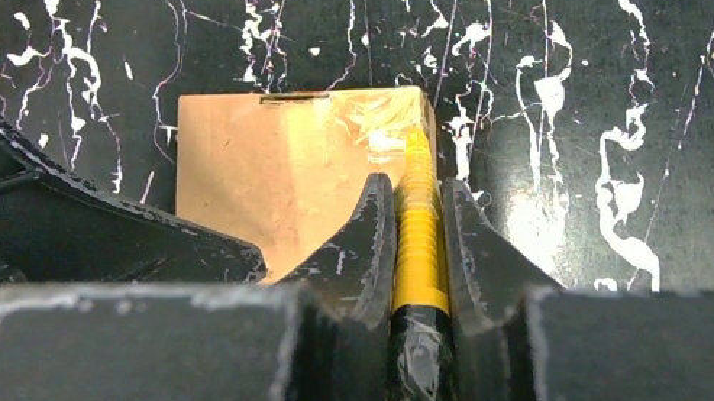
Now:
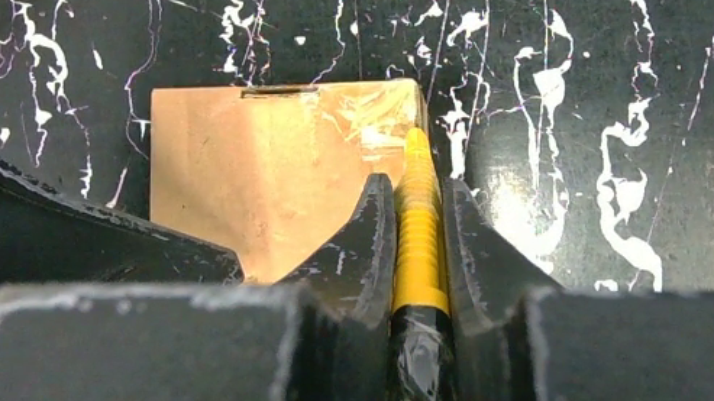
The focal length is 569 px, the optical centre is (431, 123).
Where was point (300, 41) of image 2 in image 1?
[315, 52]
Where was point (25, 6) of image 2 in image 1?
[63, 22]
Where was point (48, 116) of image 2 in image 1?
[83, 123]
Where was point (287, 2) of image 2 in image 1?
[302, 15]
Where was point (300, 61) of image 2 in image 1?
[314, 71]
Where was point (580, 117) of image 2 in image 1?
[579, 123]
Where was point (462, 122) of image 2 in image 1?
[467, 127]
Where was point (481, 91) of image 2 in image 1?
[485, 98]
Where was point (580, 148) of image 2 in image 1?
[579, 152]
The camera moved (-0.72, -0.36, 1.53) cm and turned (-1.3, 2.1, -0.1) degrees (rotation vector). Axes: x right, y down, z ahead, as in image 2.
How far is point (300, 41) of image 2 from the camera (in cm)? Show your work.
Same point in image 1: (315, 52)
Lens distortion: small
With the camera's turn undone = (315, 52) rotated by (1.3, -2.1, 0.1) degrees = (293, 38)
Disparity in x = 293 - 300 = -7 px, too small to triangulate
Depth by eye ≈ 27.5 cm
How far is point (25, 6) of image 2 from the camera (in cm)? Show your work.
Same point in image 1: (63, 22)
Lens distortion: small
With the camera's turn undone = (63, 22) rotated by (1.3, -2.1, 0.1) degrees = (31, 5)
Disparity in x = 31 - 25 = 6 px, too small to triangulate
Depth by eye ≈ 28.2 cm
